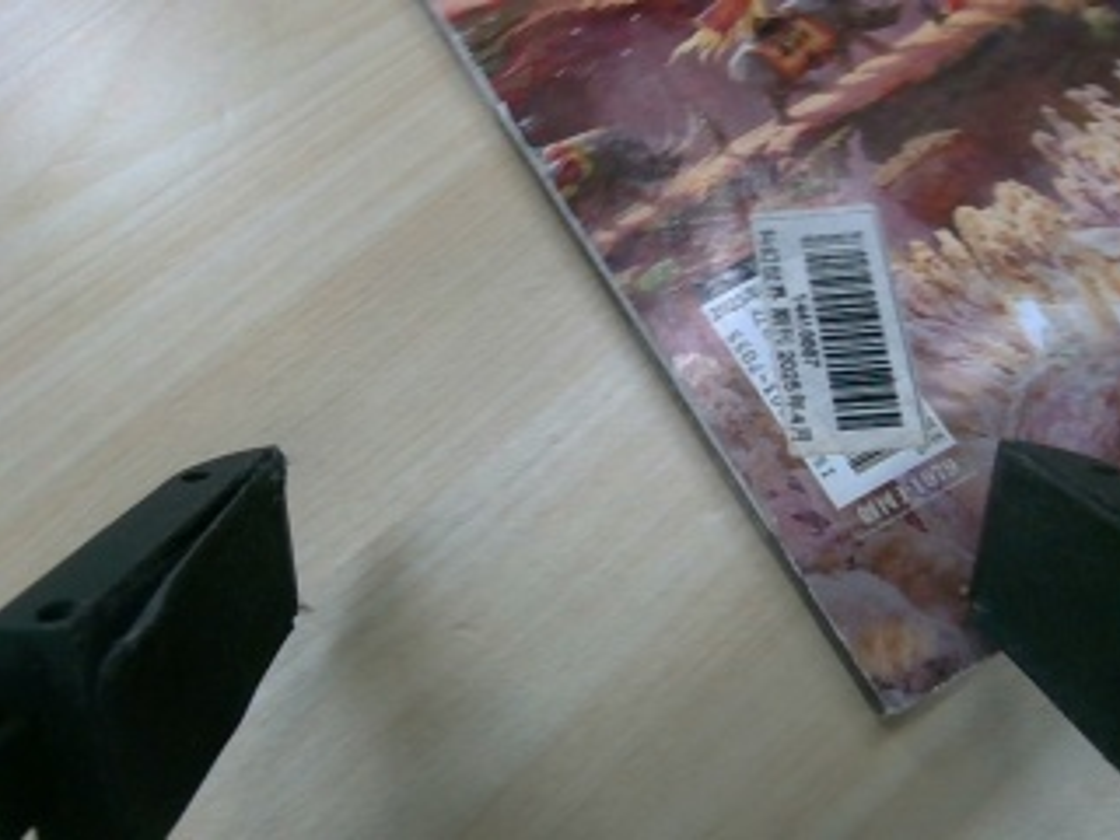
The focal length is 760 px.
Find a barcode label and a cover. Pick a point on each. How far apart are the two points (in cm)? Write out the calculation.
Barcode label: at (845, 383), depth ~ 11.5 cm
Cover: at (1041, 148), depth ~ 12.0 cm
Difference in the image plane ~ 5.0 cm
Depth difference = 12.0 - 11.5 = 0.5 cm
Total distance = sqrt(difference in the image plane**2 + depth difference**2) = sqrt(5.0**2 + 0.5**2) = 5.0 cm
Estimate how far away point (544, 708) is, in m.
0.103
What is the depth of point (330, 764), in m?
0.102
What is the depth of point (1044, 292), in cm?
11.3
